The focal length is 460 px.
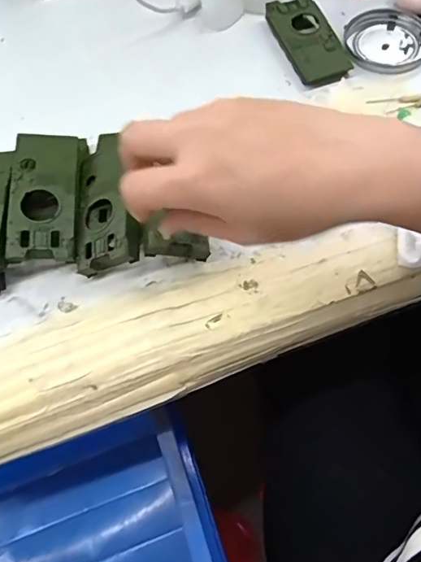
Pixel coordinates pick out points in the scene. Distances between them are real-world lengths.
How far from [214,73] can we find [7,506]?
459 millimetres

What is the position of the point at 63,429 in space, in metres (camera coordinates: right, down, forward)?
(-0.098, 0.100, 0.315)

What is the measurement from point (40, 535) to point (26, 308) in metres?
0.22

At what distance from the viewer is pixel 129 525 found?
41.6cm

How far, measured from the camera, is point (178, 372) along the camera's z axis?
317mm

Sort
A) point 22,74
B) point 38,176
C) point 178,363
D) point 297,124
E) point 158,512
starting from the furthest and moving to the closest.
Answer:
point 22,74 → point 158,512 → point 38,176 → point 178,363 → point 297,124

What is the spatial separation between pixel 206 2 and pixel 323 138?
0.33 metres

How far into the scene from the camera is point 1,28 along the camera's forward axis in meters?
0.53

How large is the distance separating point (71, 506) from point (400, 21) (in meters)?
0.56

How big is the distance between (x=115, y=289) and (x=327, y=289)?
0.15 m

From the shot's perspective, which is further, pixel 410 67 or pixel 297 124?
pixel 410 67

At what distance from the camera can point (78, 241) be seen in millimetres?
344

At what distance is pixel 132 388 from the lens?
0.31m

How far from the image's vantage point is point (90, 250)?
1.102ft

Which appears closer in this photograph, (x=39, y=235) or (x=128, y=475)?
(x=39, y=235)

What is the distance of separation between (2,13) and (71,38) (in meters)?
0.08

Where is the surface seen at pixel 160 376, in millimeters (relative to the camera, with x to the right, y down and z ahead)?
(-34, 65, 315)

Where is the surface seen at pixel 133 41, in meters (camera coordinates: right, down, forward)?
(-0.084, -0.263, 0.516)

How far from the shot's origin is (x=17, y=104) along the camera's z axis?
54.4 centimetres

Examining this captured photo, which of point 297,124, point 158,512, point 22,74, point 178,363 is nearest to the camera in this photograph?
point 297,124

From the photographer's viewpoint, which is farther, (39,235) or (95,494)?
(95,494)

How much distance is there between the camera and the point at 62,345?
0.32m

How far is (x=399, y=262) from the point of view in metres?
0.33
